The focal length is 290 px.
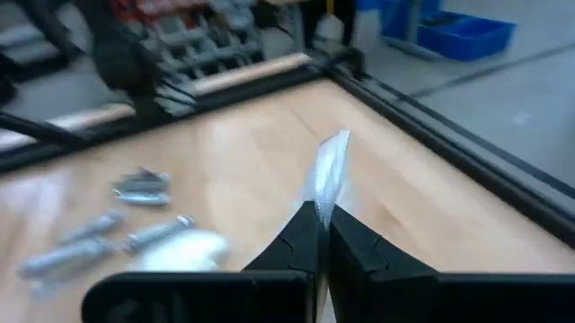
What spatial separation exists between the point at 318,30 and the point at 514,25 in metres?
1.77

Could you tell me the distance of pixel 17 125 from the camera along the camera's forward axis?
1.511 ft

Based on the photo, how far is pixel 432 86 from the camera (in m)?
2.30

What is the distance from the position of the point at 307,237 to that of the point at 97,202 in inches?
16.87

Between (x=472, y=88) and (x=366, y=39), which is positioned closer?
(x=472, y=88)

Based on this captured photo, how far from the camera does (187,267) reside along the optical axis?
286 mm

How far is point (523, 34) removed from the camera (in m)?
2.83

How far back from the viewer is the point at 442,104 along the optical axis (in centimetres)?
206.5

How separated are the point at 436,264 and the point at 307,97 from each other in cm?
38.6

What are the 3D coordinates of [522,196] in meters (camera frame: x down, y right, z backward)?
(0.035, 0.240, -0.295)

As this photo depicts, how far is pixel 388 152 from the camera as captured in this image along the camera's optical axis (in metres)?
0.40

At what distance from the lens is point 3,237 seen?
1.221ft

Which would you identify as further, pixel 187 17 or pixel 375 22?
pixel 375 22

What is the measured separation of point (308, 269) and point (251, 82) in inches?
23.55

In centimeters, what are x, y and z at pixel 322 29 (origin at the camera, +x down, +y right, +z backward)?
(-116.4, 28.6, -251.7)

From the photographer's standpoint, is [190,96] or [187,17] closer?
[190,96]

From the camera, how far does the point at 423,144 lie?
1.328 feet

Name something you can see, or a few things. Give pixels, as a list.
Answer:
- clear packet [328,178]
